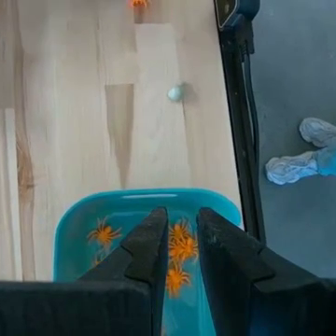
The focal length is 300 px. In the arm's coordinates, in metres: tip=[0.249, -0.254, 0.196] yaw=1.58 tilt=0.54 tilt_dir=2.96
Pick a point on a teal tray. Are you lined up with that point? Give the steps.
Teal tray: pixel (74, 244)
Where the gripper would land: (146, 224)
Gap right in the image: about -0.065 m
Gap up in the image: about -0.017 m
Image right, in the arm's axes = (cos(yaw), sin(yaw)) = (cos(1.58), sin(1.58)) = (-0.009, 1.000)
Image up, in the arm's axes = (-sin(yaw), cos(yaw)) = (-1.000, -0.009)
Move = gap right * image right + gap up * image up = -0.065 * (-0.009, 1.000) + (-0.017) * (-1.000, -0.009) = (0.018, -0.065) m
Target = tip + move = (0.249, -0.254) + (0.018, -0.065) = (0.267, -0.319) m
Distance to move = sqrt(0.018^2 + (-0.065)^2) = 0.067 m
Lined up (within 0.02 m)? 0.067 >= 0.02, so no
